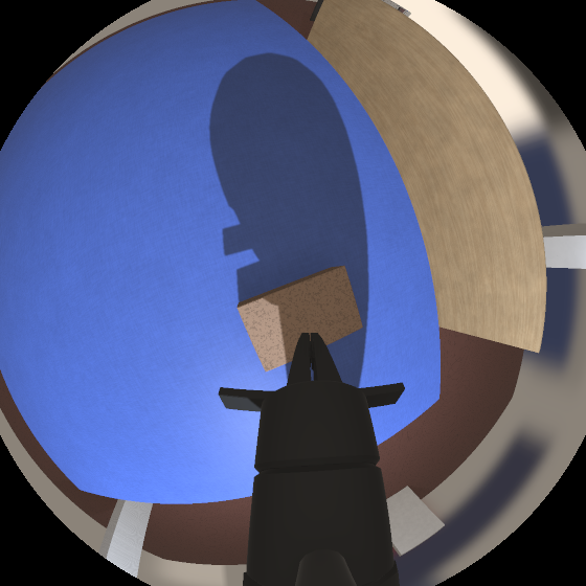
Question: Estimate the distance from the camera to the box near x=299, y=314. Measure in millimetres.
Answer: The depth is 190 millimeters.

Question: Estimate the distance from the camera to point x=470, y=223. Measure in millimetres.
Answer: The depth is 358 millimeters.

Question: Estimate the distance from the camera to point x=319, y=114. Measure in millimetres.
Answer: The depth is 214 millimeters.

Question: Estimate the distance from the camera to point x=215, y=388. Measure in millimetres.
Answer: The depth is 211 millimeters.

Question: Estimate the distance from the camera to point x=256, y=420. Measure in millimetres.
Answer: The depth is 226 millimeters.

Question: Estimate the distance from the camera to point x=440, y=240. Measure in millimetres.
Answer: The depth is 481 millimeters.

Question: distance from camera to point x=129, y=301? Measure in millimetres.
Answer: It's about 182 millimeters away.

